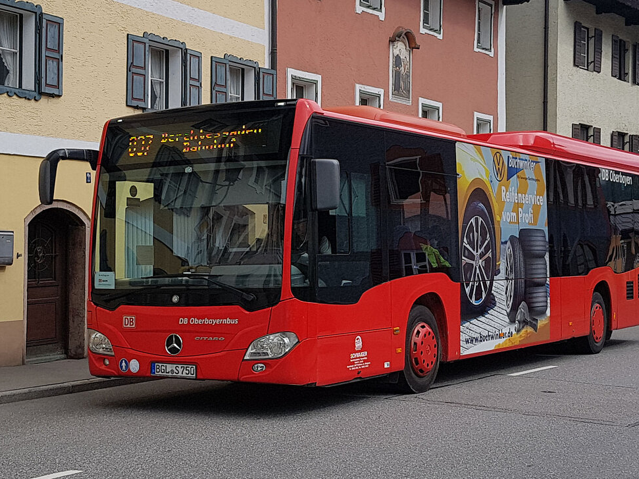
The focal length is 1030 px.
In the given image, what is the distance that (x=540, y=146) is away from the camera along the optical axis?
14.6 meters

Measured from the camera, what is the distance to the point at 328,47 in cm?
2069

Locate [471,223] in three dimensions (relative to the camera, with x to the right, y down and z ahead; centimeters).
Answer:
(183, -19, 1235)

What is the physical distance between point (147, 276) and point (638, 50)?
28.5 metres

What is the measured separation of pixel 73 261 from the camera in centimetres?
1537

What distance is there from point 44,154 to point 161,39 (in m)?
3.06

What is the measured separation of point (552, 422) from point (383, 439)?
1803mm

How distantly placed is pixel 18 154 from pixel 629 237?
32.5ft

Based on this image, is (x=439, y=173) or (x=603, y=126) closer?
(x=439, y=173)

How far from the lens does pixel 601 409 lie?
996cm

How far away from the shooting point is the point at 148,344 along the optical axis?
9827 millimetres

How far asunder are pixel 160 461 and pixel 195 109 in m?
3.82

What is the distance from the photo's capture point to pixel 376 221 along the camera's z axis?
1046 cm

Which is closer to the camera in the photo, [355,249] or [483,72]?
[355,249]

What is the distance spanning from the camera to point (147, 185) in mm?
9992

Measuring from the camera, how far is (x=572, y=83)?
30.7 metres

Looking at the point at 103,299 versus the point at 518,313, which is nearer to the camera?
the point at 103,299

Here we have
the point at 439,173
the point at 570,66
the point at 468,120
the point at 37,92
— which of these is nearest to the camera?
the point at 439,173

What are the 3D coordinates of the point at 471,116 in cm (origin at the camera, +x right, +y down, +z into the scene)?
(384, -310, 2589)

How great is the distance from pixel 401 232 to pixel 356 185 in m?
0.96

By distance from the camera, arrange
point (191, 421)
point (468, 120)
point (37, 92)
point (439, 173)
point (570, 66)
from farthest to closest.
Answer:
point (570, 66), point (468, 120), point (37, 92), point (439, 173), point (191, 421)

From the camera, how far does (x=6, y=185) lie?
1393 cm

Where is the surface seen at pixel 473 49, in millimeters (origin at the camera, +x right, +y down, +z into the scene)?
(3905, -4815, 25986)
